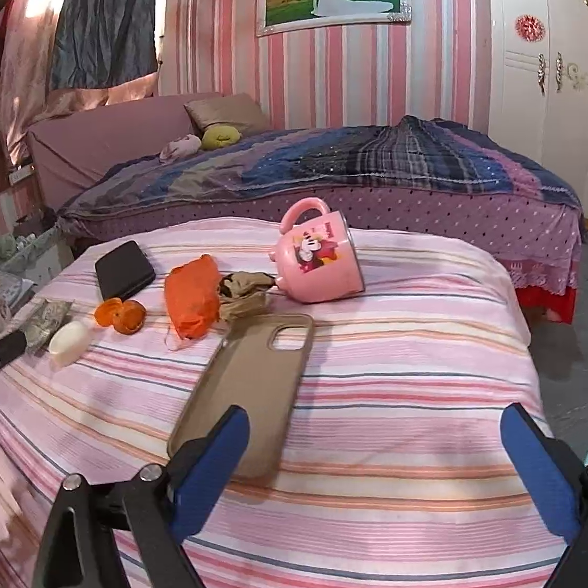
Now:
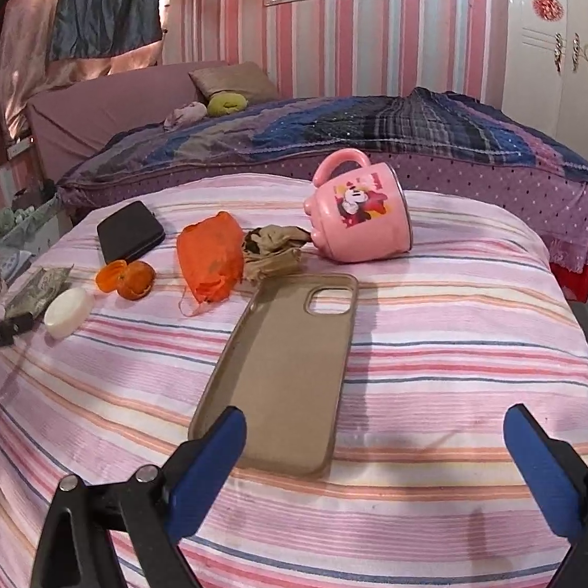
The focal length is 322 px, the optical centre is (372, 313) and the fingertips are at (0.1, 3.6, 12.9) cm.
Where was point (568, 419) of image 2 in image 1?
[488, 443]
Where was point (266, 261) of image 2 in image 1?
[236, 304]
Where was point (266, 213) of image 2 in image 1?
[243, 256]
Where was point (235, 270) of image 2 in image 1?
[212, 310]
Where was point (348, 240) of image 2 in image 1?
[306, 283]
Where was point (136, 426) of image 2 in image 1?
[126, 440]
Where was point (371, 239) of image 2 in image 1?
[325, 282]
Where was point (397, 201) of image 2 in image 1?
[346, 248]
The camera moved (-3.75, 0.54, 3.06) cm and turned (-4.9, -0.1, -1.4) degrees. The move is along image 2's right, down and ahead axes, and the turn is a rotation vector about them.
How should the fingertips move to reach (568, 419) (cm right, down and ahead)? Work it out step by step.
Same point in image 1: (488, 443)
Lens distortion: too large to triangulate
Depth ≈ 14.6 cm
Right of the camera ≈ 10.7 cm
Down from the camera ≈ 5.8 cm
Offset = (right, down, depth) - fingertips = (10.7, 5.8, 14.6) - (0.1, 3.6, 12.9) = (10.6, 2.2, 1.7) cm
Between the fingers? no
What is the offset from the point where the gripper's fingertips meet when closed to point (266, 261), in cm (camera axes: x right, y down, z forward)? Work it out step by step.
Same point in image 1: (236, 304)
Lens distortion: too large to triangulate
Depth ≈ 22.3 cm
Right of the camera ≈ -7.7 cm
Down from the camera ≈ -3.8 cm
Offset = (right, down, depth) - fingertips = (-7.7, -3.8, 22.3) - (0.1, 3.6, 12.9) = (-7.8, -7.4, 9.4) cm
Between the fingers? no
